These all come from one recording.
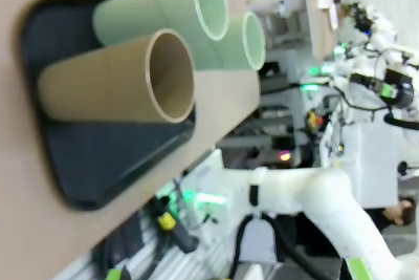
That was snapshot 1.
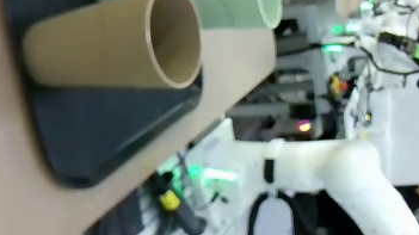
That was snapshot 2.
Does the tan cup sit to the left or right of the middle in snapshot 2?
Left.

